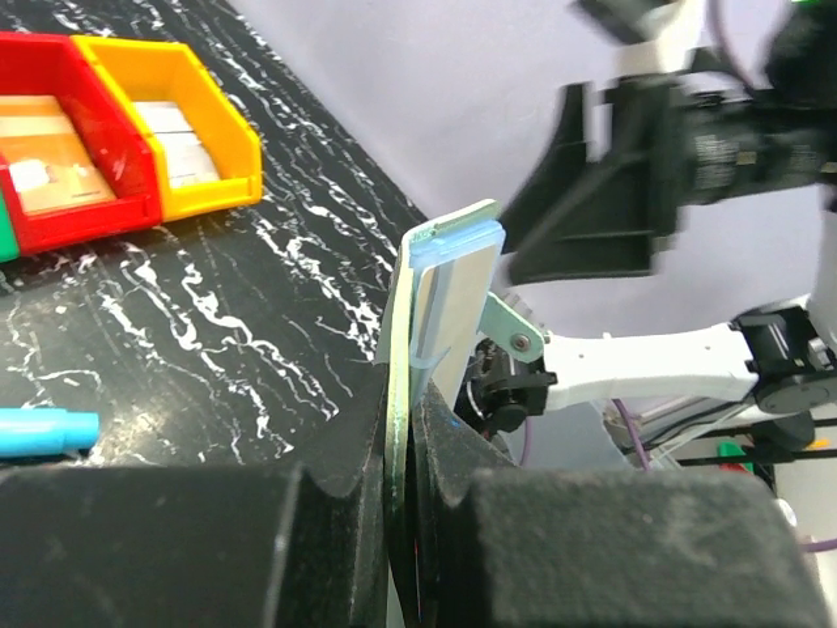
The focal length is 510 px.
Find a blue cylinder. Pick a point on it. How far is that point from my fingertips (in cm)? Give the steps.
Where the fingertips would meet: pixel (402, 380), depth ≈ 14.9 cm
Blue cylinder: pixel (30, 431), depth ≈ 33.6 cm
Ahead = object depth - fingertip depth = 33.6 - 14.9 = 18.7 cm
Right of the fingertips ≈ -24.9 cm
Down from the fingertips ≈ 5.7 cm
Distance = √(ahead² + right² + down²) = √(18.7² + (-24.9)² + 5.7²) = 31.7 cm
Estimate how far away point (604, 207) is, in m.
0.270
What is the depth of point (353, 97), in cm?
79.1
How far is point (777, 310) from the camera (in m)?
0.488
